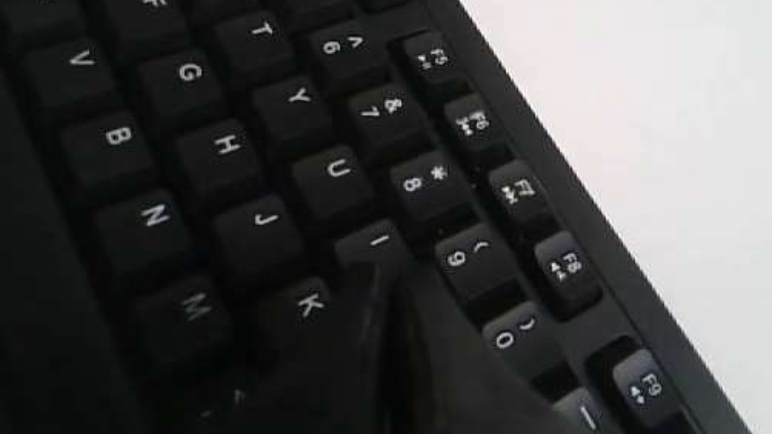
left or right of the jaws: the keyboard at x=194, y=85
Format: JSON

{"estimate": "left"}

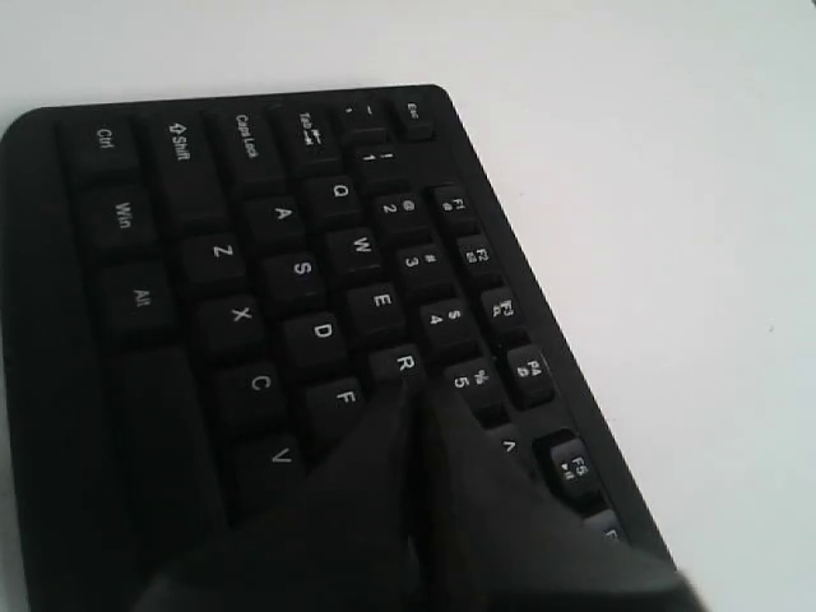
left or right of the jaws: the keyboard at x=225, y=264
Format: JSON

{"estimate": "left"}

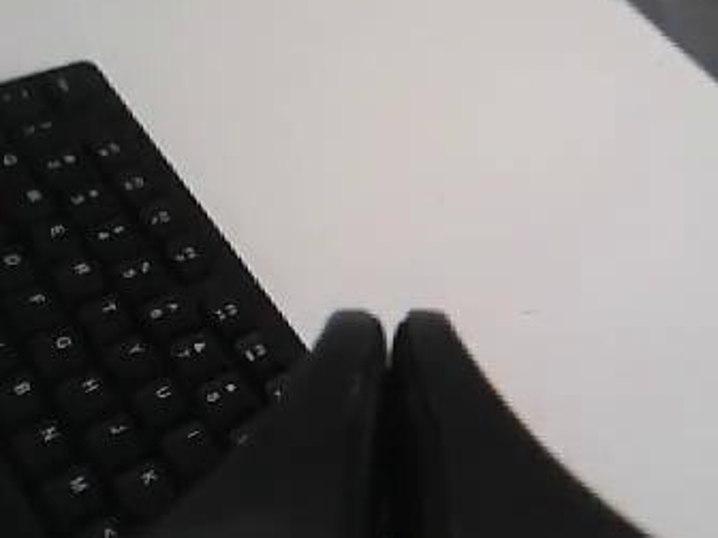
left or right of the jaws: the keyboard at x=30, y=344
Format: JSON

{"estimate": "left"}

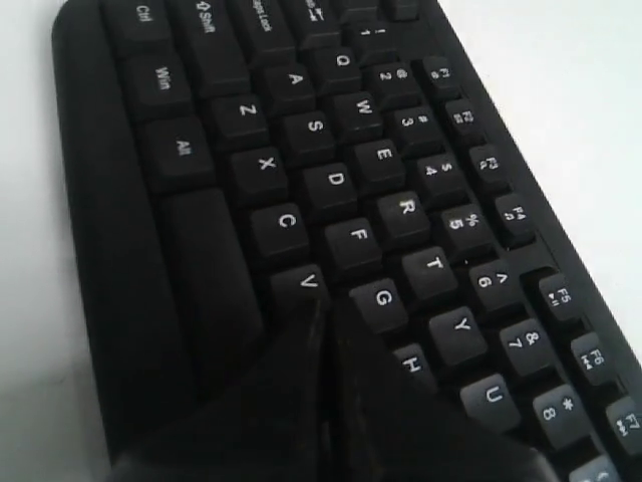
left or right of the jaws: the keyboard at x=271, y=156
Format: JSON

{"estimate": "left"}

